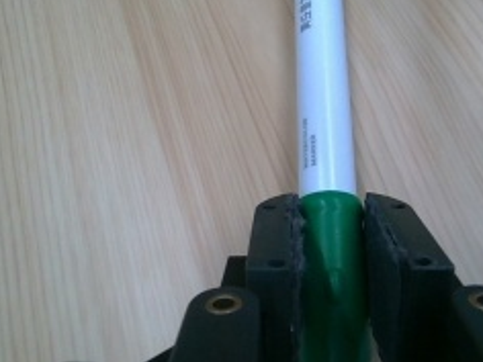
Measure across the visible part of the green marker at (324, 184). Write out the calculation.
Actual span: about 1.2 cm
Edge pixels: (300, 185), (355, 184)
Span in the image = sqrt((355 - 300)^2 + (185 - 184)^2) = 55 px
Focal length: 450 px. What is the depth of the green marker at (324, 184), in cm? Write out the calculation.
Distance from the camera = focal length * actual span / span in the image = 450 * 1.2 / 55 = 9.8 cm
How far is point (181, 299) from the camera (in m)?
0.110
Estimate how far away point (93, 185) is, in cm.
12.3
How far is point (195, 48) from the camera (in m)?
0.144
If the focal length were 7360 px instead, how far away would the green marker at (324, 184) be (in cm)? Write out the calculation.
Distance from the camera = focal length * actual span / span in the image = 7360 * 1.2 / 55 = 160.6 cm
